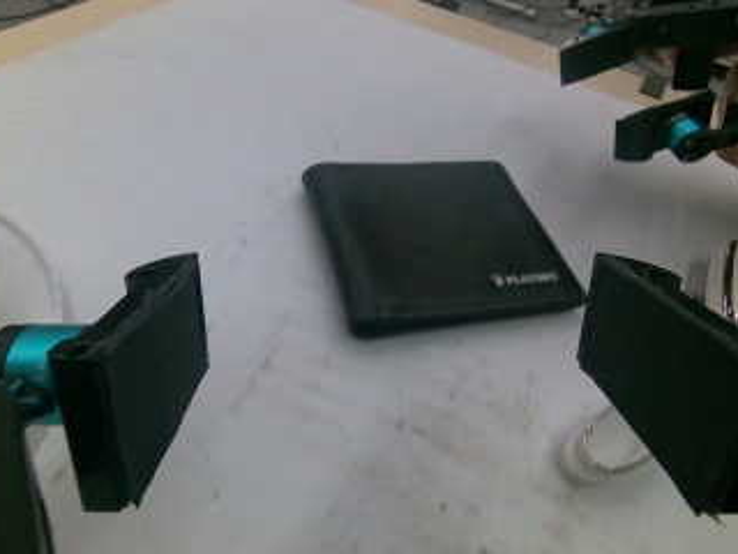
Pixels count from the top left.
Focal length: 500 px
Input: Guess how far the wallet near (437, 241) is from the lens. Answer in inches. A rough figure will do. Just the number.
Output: 9
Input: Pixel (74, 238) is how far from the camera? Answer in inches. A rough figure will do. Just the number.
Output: 8
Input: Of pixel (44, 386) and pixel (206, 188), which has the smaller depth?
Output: pixel (44, 386)
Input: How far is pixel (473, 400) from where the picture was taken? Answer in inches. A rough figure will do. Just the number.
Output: 8
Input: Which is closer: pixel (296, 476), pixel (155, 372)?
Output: pixel (155, 372)
